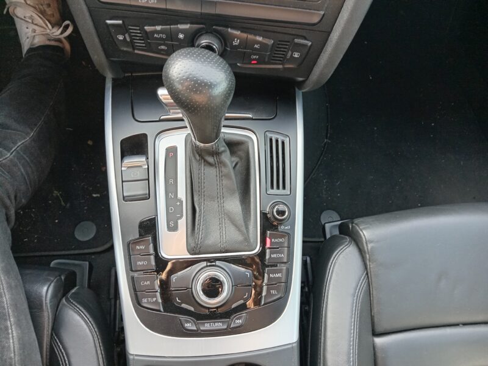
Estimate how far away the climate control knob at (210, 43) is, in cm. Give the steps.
Edges: (195, 38), (223, 48)
Actual size ≈ 3.2 cm
Size in the image = √((223 - 195)² + (48 - 38)²) = 30 px
Focal length ≈ 350 px
Depth = focal length · actual size / size in the image = 350 · 3.2 / 30 = 37.3 cm
